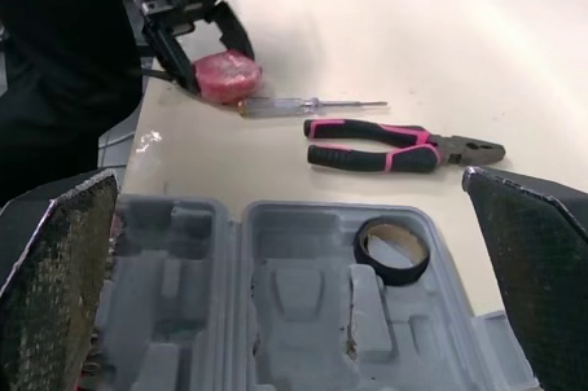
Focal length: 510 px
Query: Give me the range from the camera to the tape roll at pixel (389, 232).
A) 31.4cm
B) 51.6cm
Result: A
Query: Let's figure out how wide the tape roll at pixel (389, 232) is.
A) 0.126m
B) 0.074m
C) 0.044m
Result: C
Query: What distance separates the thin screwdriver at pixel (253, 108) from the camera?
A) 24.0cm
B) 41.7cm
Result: B
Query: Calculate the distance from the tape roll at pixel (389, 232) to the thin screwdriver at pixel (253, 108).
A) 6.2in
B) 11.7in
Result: A
